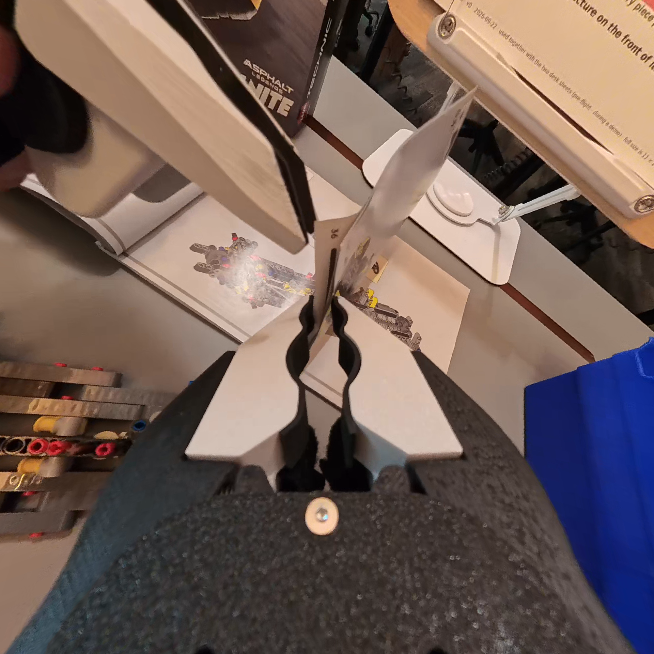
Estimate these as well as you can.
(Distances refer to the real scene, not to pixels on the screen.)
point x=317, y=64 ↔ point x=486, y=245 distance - 10.6 inches
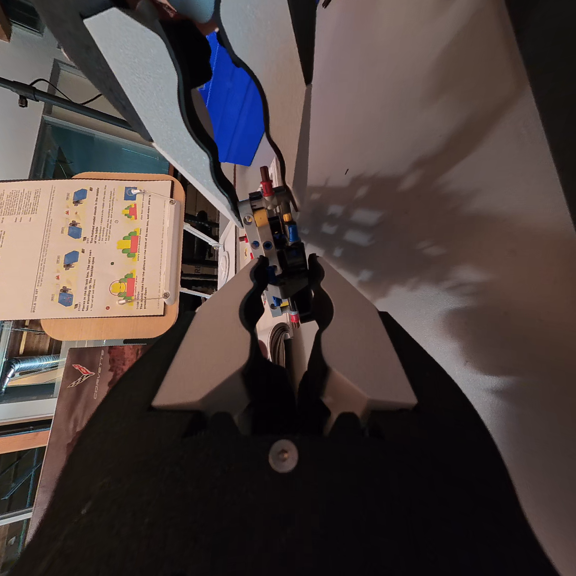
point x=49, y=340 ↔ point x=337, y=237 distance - 204.5 inches
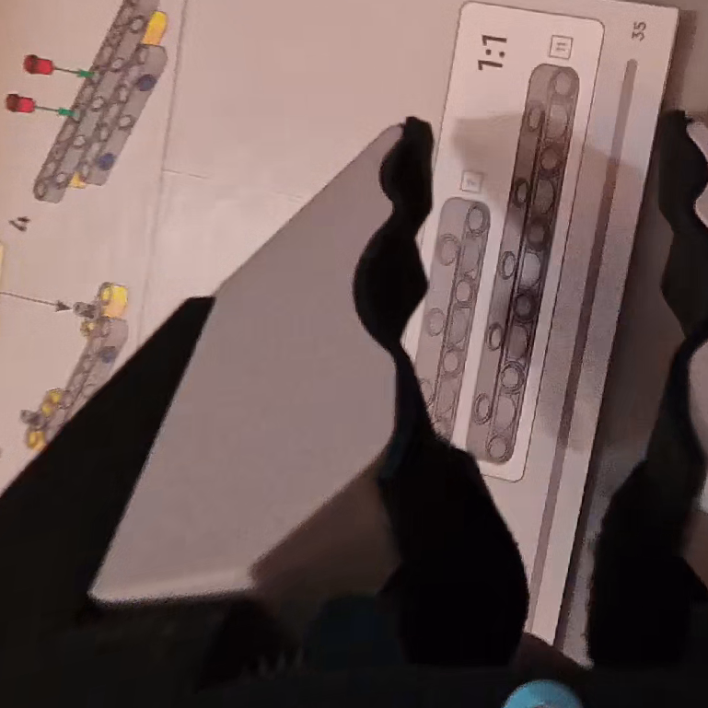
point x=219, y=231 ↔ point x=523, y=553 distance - 3.9 inches
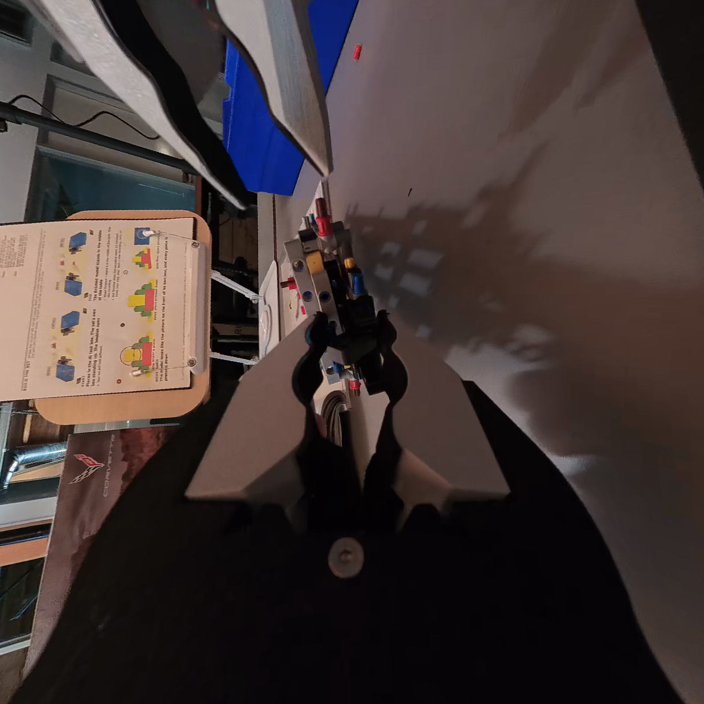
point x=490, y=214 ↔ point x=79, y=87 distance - 227.0 inches
